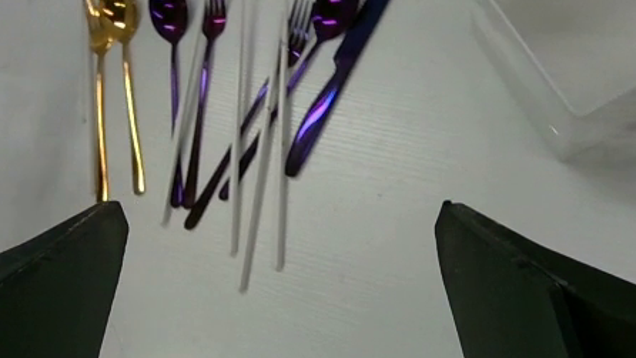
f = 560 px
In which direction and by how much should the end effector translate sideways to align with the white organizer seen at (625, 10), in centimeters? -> 24.0 right
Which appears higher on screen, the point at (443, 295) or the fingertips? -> the fingertips
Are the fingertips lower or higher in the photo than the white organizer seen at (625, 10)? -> lower
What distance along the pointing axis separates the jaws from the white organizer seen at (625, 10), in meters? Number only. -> 0.238
